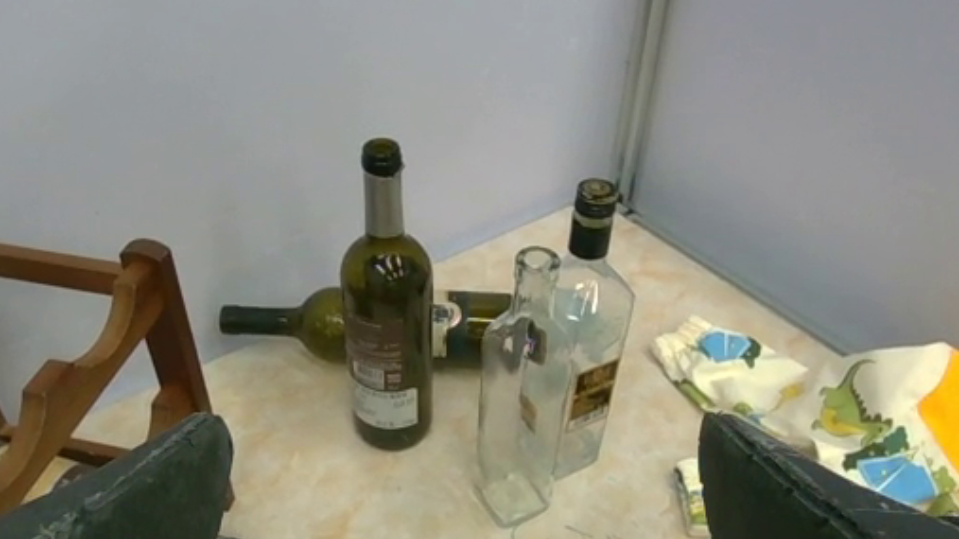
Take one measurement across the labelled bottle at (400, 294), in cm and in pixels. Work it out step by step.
Physical span ~ 7.0 cm
Endpoints: (343, 294), (432, 294)
Apparent span = 432 - 343 = 89 px
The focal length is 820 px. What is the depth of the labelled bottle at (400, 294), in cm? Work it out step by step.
Depth = focal length * physical span / apparent span = 820 * 7.0 / 89 = 64.5 cm
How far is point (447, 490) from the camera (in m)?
0.71
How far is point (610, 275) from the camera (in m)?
0.61
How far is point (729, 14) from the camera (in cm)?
88.9
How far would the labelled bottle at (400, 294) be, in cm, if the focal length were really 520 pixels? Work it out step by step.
Depth = focal length * physical span / apparent span = 520 * 7.0 / 89 = 40.9 cm
